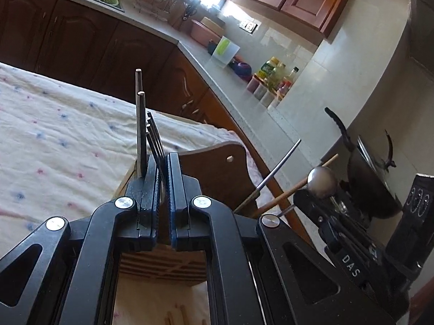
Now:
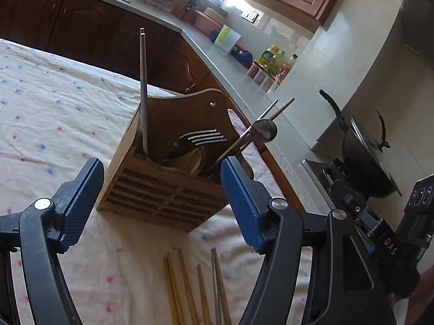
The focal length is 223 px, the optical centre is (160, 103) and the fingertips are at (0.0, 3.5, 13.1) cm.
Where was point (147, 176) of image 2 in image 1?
[147, 254]
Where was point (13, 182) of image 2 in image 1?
out of view
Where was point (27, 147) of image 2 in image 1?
[2, 197]
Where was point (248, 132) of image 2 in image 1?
[265, 182]
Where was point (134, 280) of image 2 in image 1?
out of view
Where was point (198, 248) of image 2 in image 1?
[203, 302]
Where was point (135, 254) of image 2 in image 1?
[133, 319]
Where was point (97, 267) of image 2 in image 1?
out of view
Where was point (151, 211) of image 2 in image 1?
[151, 276]
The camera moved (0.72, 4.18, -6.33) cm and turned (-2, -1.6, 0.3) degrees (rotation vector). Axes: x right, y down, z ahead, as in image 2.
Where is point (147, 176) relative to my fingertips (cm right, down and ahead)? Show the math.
In image 1: (147, 254)
Lens distortion: too large to triangulate
Depth ≈ 21.6 cm
Right of the camera ≈ -1.3 cm
Down from the camera ≈ 7.3 cm
Offset = (right, down, depth) - fingertips = (-1.3, 7.3, 21.6) - (0.0, 3.5, 13.1) = (-1.3, 3.8, 8.5) cm
Between the fingers? no
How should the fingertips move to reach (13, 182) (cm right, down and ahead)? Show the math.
In image 1: out of view, so can't triangulate
Depth ≈ 21.5 cm
Right of the camera ≈ -17.8 cm
Down from the camera ≈ 9.6 cm
Offset = (right, down, depth) - fingertips = (-17.8, 9.6, 21.5) - (0.0, 3.5, 13.1) = (-17.8, 6.1, 8.4) cm
Between the fingers? no
